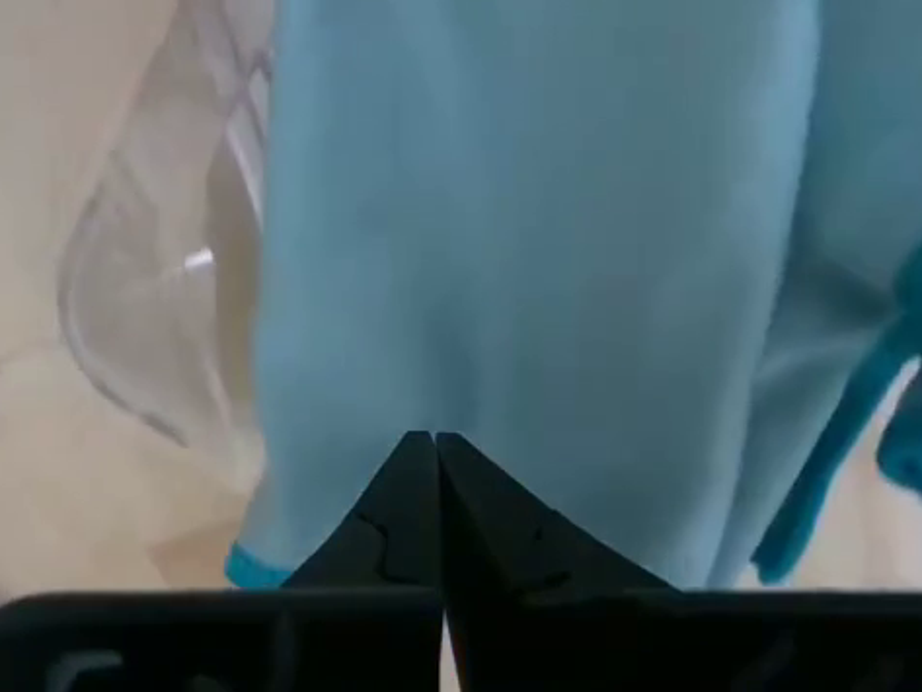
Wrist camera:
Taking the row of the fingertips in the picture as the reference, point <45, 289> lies above it.
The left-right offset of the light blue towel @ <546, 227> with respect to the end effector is 22 mm right.
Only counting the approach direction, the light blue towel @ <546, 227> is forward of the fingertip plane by 30 mm.
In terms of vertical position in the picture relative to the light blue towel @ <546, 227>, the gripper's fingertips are further down.
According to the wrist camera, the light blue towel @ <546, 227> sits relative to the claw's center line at 34 mm up.
